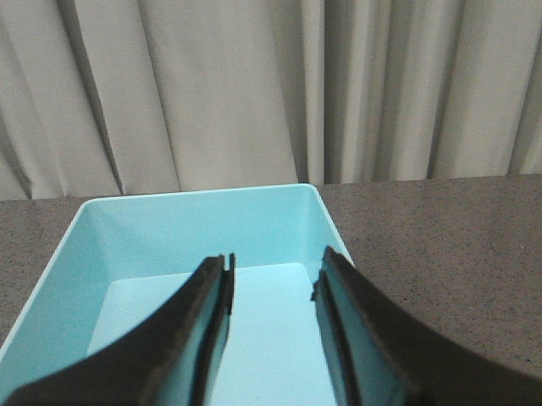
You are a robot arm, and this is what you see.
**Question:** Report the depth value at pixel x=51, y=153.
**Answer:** around 62 centimeters

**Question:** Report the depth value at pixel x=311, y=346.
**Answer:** around 38 centimeters

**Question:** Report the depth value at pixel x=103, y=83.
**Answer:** around 56 centimeters

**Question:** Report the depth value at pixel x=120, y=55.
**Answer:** around 54 centimeters

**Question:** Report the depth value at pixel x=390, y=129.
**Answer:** around 67 centimeters

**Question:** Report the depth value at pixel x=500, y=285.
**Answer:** around 45 centimeters

